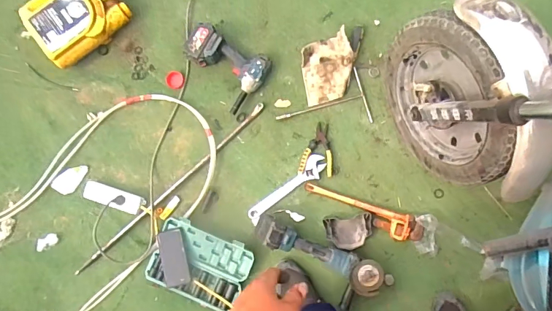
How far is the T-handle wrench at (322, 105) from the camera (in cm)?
126.9
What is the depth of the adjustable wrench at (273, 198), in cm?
125.5
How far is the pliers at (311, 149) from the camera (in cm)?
125.9
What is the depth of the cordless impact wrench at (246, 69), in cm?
129.2
